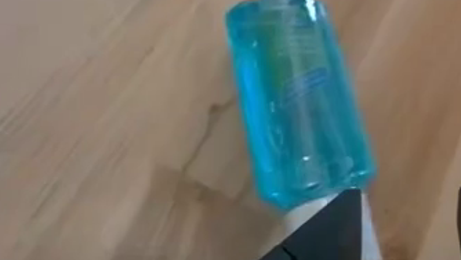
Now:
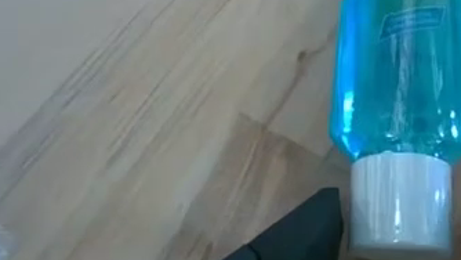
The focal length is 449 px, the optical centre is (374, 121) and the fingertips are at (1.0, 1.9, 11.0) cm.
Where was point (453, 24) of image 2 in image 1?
[335, 78]
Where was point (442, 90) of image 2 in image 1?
[343, 139]
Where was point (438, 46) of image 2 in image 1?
[329, 100]
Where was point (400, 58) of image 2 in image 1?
[303, 118]
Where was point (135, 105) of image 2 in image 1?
[58, 159]
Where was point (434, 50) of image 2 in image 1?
[327, 105]
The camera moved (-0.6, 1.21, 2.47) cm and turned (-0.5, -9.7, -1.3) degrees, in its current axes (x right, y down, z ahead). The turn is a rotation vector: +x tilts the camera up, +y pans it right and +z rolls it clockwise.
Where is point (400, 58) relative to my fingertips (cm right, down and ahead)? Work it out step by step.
Match in image 1: (303, 118)
Lens distortion: small
Without the rotation = (303, 118) rotated by (0.5, 9.7, 1.3) degrees = (380, 113)
Parallax in y = 113 - 58 = 55 px
Pixels from centre = 113 - 121 = -8 px
Depth = (focal length · move down - pixels from centre · move ahead) / parallax = (449 · 1.21 - (-8) · 2.47) / 55 = (543.29 - (-19.76)) / 55 = 563.05 / 55 = 10.2 cm
Right of the camera = (x - centre x) · depth / focal length = (400 - 374) · 10.2 / 449 = 0.6 cm
Down from the camera = (y - centre y) · depth / focal length = (58 - 121) · 10.2 / 449 = -1.4 cm
From the fingertips = (right, down, depth) - fingertips = (0.6, -1.4, 10.2) - (1.0, 1.9, 11.0) = (-0.4, -3.3, -0.8) cm
Between the fingers? no
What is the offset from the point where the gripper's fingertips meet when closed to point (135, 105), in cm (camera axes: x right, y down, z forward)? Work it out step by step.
Match in image 1: (58, 159)
Lens distortion: small
Without the rotation = (58, 159) rotated by (0.5, 9.7, 1.3) degrees = (160, 146)
Parallax in y = 146 - 105 = 41 px
Pixels from centre = 146 - 121 = 25 px
Depth = (focal length · move down - pixels from centre · move ahead) / parallax = (449 · 1.21 - 25 · 2.47) / 41 = (543.29 - 61.75) / 41 = 481.54 / 41 = 11.7 cm
Right of the camera = (x - centre x) · depth / focal length = (135 - 374) · 11.7 / 449 = -6.2 cm
Down from the camera = (y - centre y) · depth / focal length = (105 - 121) · 11.7 / 449 = -0.4 cm
From the fingertips = (right, down, depth) - fingertips = (-6.2, -0.4, 11.7) - (1.0, 1.9, 11.0) = (-7.2, -2.3, 0.7) cm
Between the fingers? no
